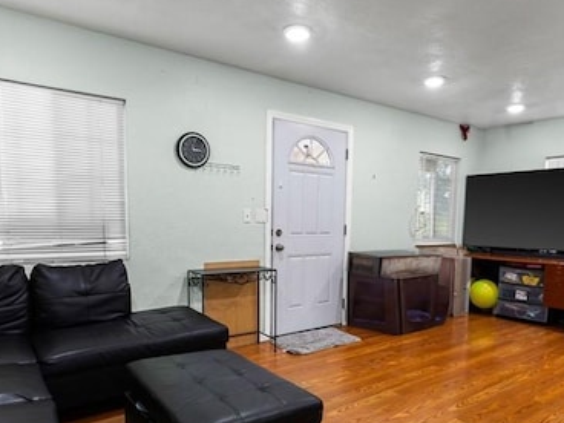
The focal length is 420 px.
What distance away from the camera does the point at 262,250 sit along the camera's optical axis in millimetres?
4005

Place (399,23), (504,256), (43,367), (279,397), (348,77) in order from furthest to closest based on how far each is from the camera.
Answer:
(504,256)
(348,77)
(399,23)
(43,367)
(279,397)

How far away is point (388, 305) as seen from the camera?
415 centimetres

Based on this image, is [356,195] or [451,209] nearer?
[356,195]

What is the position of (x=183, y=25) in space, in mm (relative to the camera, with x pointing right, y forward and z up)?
(-653, 3064, 1238)

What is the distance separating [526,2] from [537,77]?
1522mm

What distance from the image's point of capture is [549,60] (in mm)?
3392

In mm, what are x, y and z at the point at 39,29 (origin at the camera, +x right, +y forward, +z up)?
(-1596, 3069, 1182)

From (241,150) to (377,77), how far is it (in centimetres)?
141

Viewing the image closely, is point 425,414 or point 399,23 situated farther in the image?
point 399,23

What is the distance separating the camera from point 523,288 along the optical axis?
471 cm

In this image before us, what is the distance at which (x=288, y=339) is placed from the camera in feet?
13.0

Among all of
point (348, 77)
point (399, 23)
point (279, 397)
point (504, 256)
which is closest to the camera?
point (279, 397)

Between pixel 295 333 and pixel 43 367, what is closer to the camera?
pixel 43 367

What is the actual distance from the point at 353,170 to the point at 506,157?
8.23 feet

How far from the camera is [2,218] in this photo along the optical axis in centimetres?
295

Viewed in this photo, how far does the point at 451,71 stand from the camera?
3719 mm

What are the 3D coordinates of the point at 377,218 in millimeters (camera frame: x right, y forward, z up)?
(1129, 4889, -96)

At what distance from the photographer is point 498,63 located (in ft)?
11.5

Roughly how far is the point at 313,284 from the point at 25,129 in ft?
9.06

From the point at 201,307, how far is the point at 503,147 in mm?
4583

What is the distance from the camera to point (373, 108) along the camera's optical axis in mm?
4829

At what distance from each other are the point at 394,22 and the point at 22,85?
249cm
